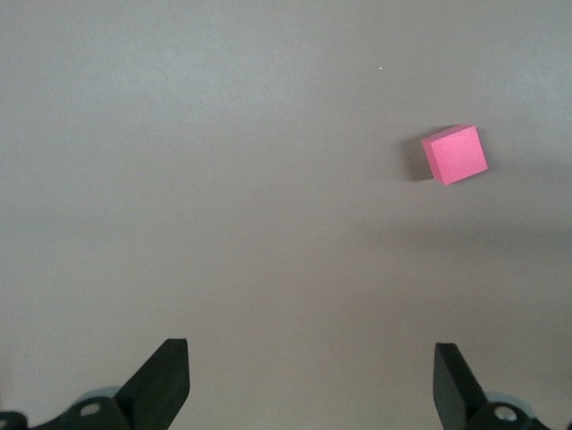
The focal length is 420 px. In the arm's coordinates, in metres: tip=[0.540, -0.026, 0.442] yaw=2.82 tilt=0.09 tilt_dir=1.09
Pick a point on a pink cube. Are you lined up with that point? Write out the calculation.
Pink cube: pixel (453, 149)
Going straight down, the gripper lands at: (335, 195)
Offset right in the image ≈ 0.153 m
Offset up in the image ≈ 0.065 m
Image right, in the arm's axes = (cos(yaw), sin(yaw)) = (cos(2.82), sin(2.82)) = (-0.949, 0.316)
Image up, in the arm's axes = (-sin(yaw), cos(yaw)) = (-0.316, -0.949)
Move = offset right × image right + offset up × image up = 0.153 × (-0.949, 0.316) + 0.065 × (-0.316, -0.949) = (-0.166, -0.013) m
Target = tip + move = (0.540, -0.026) + (-0.166, -0.013) = (0.374, -0.039) m
Distance to move = √((-0.166)² + (-0.013)²) = 0.167 m
Lined up (within 0.02 m)? 0.167 ≥ 0.02, so no
